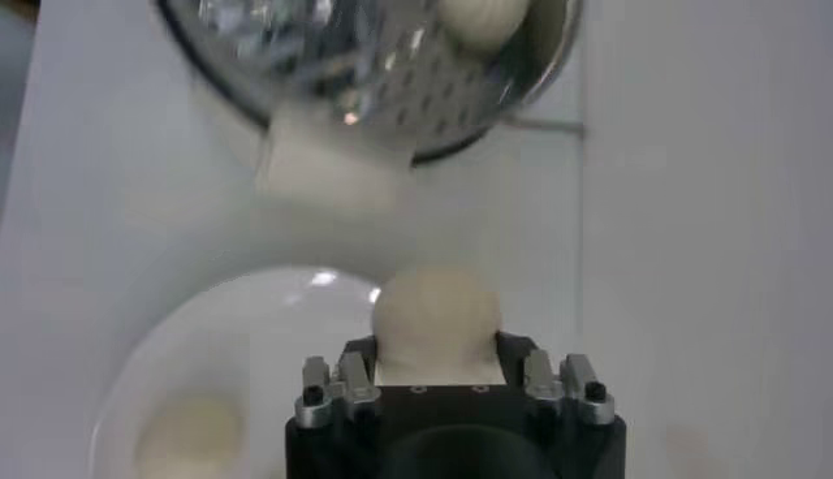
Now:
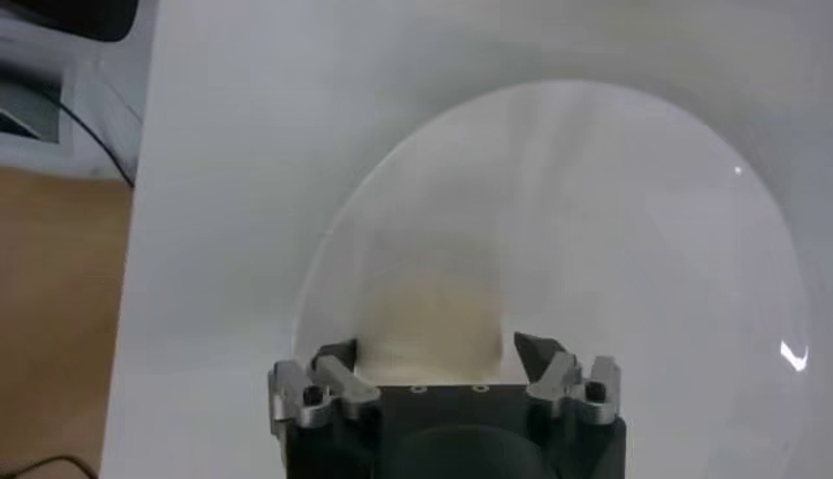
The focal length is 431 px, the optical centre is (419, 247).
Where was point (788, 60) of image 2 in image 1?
[428, 231]
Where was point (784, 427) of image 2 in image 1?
hidden
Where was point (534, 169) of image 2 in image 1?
[261, 319]
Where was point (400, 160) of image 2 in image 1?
[164, 328]
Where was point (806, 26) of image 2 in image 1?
[436, 212]
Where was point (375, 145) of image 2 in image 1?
[156, 314]
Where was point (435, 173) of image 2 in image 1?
[191, 331]
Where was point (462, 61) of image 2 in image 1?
[214, 256]
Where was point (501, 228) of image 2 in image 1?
[244, 356]
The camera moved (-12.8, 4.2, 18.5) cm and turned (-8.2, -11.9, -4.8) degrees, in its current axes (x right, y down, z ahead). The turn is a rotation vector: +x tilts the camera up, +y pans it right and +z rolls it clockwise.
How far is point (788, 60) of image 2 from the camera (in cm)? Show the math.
Same point in image 1: (428, 231)
Lens distortion: small
With the camera's turn undone = (428, 231) rotated by (8.2, 11.9, 4.8) degrees = (524, 172)
Shift in x = 524 - 788 = -264 px
Pixels from centre = 524 - 419 = 105 px
Depth = (focal length * move right - pixels from centre * move ahead) / shift = (431 * (-12.8) - 105 * 18.5) / (-264) = (-5516.8 - 1942.5) / (-264) = -7459.3 / (-264) = 28.3 cm
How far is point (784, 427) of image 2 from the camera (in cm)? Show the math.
Same point in image 1: hidden, so can't triangulate
Depth: about 26.9 cm
